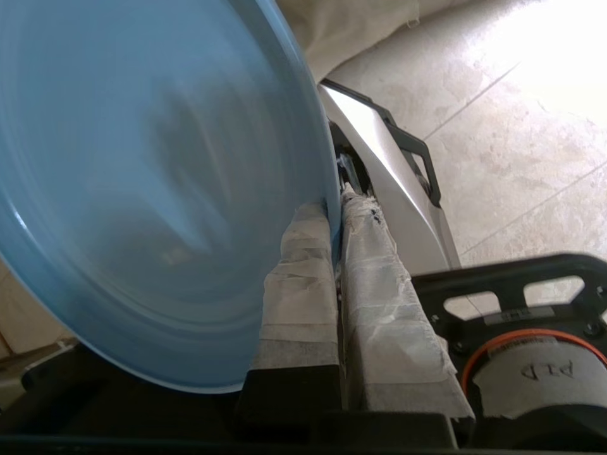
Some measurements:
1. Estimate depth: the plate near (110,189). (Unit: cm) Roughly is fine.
20 centimeters from the camera.
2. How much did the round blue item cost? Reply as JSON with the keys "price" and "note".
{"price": null, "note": "The photo doesn't show what it cost, so I can't tell."}
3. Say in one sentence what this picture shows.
A gripper with tape-wrapped fingers is holding a round blue dish by its rim above a pale tiled floor.
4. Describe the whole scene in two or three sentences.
A large, shiny blue dish fills the left side of the view, with its rim between two gripper fingers wrapped in worn, pale tape. To the right are silver and black machine parts, including a black frame with cutouts and an orange ring. Light-coloured floor tiles are visible behind, brightly lit in the upper right corner.
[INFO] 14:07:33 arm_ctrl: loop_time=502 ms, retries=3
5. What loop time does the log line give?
502 ms
